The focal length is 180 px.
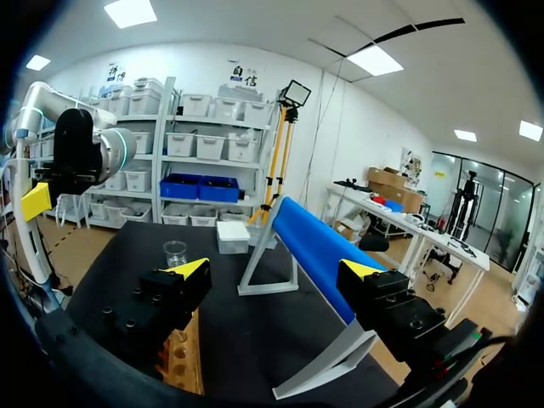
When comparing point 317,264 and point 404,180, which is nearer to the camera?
point 317,264

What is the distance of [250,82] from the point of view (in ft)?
6.666

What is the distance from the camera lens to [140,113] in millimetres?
1318

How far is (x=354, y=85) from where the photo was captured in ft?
8.233

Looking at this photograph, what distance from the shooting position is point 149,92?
1266mm

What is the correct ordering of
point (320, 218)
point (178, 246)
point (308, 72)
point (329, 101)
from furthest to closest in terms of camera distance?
point (320, 218) → point (329, 101) → point (308, 72) → point (178, 246)

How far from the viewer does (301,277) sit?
51.3 centimetres

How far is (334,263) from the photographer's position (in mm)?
189

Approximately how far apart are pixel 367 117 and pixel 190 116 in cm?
291.8

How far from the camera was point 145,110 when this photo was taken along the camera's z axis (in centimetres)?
134.7

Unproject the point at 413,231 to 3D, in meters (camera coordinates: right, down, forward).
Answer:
(1.242, 0.297, 1.245)

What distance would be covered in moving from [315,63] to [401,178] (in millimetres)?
2730

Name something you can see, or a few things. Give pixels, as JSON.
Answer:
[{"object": "beaker", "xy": [176, 253]}]

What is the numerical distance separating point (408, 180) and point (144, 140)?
5.151 metres

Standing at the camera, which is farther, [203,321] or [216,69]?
[216,69]

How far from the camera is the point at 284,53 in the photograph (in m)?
1.950

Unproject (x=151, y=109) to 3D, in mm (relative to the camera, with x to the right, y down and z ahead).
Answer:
(-1359, -982, 1437)

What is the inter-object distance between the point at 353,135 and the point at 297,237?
9.970 ft
